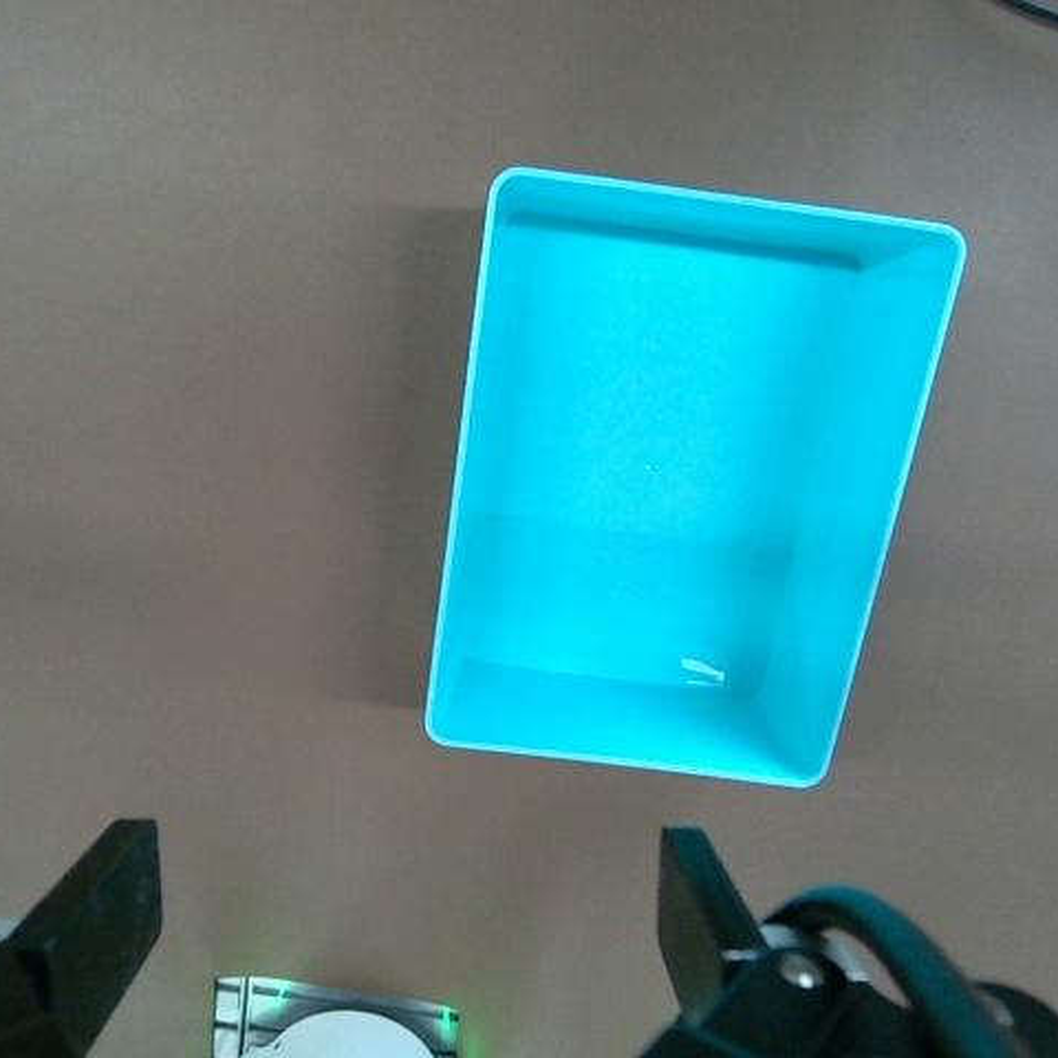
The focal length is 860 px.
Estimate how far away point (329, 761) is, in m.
0.624
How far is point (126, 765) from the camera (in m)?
0.629
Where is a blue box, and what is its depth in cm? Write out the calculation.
Pixel: (699, 369)
Opposite edges: (459, 453), (898, 508)
Apparent size = √((898 − 459)² + (508 − 453)²) = 442 px
Real size ≈ 26.2 cm
Depth = focal length × real size ÷ apparent size = 860 × 26.2 ÷ 442 = 51.0 cm
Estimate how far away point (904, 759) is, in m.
0.614
